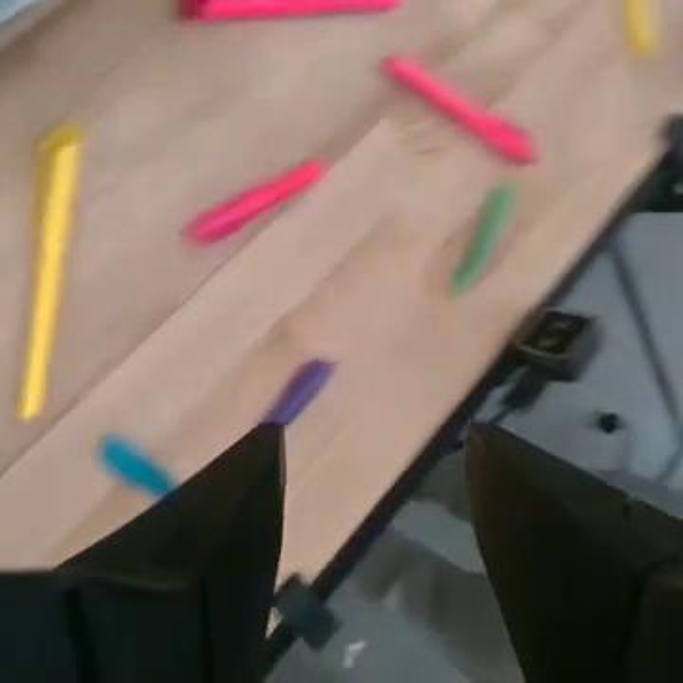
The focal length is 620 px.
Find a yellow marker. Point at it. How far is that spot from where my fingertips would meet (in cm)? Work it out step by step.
Where the fingertips would meet: at (381, 454), depth ~ 11.0 cm
Yellow marker: at (63, 141), depth ~ 27.5 cm
Ahead = object depth - fingertip depth = 27.5 - 11.0 = 16.5 cm
Right of the fingertips ~ -12.7 cm
Down from the fingertips ~ -11.2 cm
Total distance = sqrt(ahead**2 + right**2 + down**2) = sqrt(16.5**2 + (-12.7)**2 + (-11.2)**2) = 23.6 cm
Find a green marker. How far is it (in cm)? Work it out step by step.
Location: (498, 209)
Opposite edges: (465, 291), (508, 186)
Span in the image = sqrt((508 - 465)**2 + (291 - 186)**2) = 113 px
True span ~ 8.3 cm
Depth = focal length * true span / span in the image = 620 * 8.3 / 113 = 45.5 cm
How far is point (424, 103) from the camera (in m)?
0.388
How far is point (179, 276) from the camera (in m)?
0.320
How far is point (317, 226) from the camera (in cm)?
36.1
